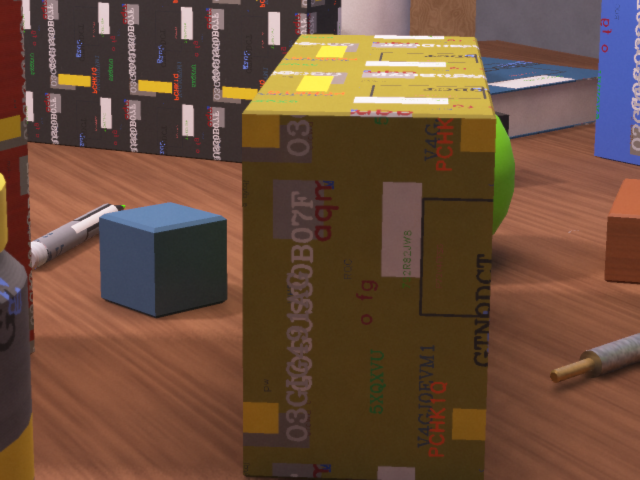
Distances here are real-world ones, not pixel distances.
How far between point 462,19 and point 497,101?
22.00 inches

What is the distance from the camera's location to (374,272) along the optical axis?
0.388 m

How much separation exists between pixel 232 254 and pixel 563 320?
0.486 feet

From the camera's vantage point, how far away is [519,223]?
68.8 centimetres

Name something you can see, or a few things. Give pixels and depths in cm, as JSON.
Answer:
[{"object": "box", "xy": [368, 260], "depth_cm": 38.8}, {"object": "cube", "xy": [163, 259], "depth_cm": 53.8}]

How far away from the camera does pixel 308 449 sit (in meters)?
0.400

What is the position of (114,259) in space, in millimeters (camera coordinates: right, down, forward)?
(-72, 7, 553)

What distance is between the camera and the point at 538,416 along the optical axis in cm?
45.0

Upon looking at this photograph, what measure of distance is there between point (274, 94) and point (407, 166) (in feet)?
0.152

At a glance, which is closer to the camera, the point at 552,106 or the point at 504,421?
the point at 504,421

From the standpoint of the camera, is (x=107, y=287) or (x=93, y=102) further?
(x=93, y=102)

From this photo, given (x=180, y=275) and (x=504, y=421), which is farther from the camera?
(x=180, y=275)

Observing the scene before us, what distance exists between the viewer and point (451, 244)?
0.386 meters

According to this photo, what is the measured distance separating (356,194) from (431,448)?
6.8 centimetres

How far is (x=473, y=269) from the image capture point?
387 millimetres

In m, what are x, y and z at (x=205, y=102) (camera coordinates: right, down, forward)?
(-0.059, -0.071, 0.819)

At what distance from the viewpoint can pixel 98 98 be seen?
847 mm

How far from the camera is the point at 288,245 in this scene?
388 mm
